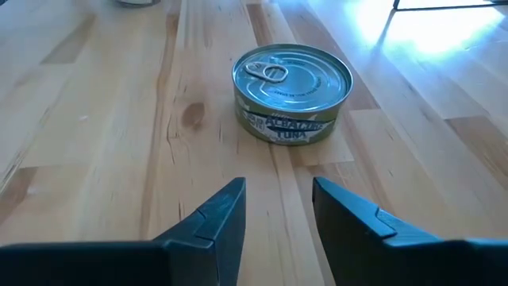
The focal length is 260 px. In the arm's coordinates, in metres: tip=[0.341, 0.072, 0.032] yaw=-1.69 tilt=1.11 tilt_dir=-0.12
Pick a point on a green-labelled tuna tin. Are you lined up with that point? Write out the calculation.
Green-labelled tuna tin: pixel (291, 79)
Spot straight below the gripper: (278, 233)
Error right in the image ≈ 0.012 m
Error up in the image ≈ 0.101 m
Image right, in the arm's axes = (cos(yaw), sin(yaw)) = (cos(-1.69), sin(-1.69)) = (-0.119, -0.993)
Image up, in the arm's axes = (-sin(yaw), cos(yaw)) = (0.993, -0.119)
Move = error right × image right + error up × image up = 0.012 × (-0.119, -0.993) + 0.101 × (0.993, -0.119) = (0.099, -0.024) m
Goal = tip + move = (0.341, 0.072) + (0.099, -0.024) = (0.440, 0.048) m
Distance to move = √(0.099² + (-0.024)²) = 0.102 m
Lined up (within 0.02 m)? 0.102 ≥ 0.02, so no
